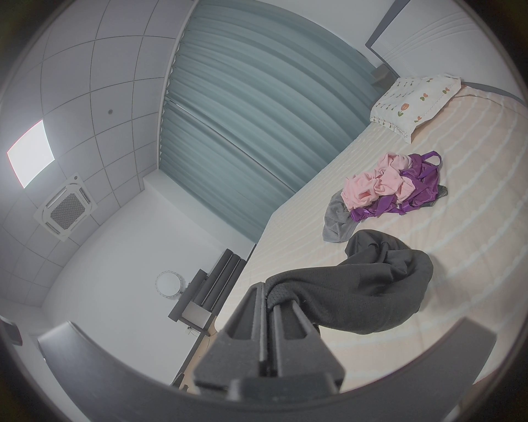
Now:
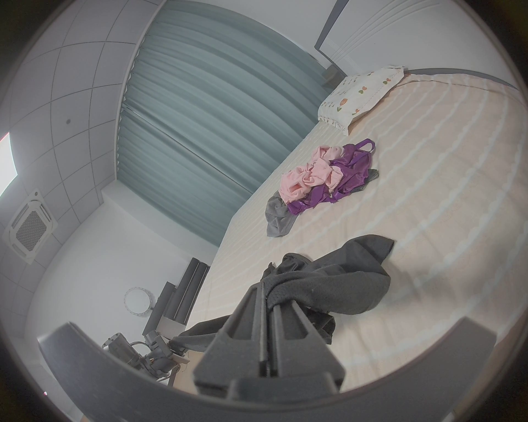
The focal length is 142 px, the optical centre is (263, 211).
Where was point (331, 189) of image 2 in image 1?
[399, 201]
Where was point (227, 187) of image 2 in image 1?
[269, 183]
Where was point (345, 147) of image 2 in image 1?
[411, 156]
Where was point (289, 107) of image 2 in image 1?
[338, 105]
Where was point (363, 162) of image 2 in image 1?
[432, 176]
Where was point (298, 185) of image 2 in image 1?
[367, 192]
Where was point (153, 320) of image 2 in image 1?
[181, 304]
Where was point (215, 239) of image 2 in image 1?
[250, 234]
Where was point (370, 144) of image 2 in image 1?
[436, 158]
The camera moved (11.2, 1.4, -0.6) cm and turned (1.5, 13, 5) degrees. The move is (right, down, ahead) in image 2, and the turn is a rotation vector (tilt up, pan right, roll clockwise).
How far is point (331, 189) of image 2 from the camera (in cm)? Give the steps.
Same point in image 1: (399, 201)
Lens distortion: too large to triangulate
Depth ≈ 41.4 cm
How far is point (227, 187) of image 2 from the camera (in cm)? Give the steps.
Same point in image 1: (269, 183)
Lens distortion: small
Without the rotation = (269, 183) rotated by (-1.5, -13, -5) degrees = (234, 187)
Shift in x = 234 - 227 = 7 px, too small to triangulate
Depth ≈ 198.1 cm
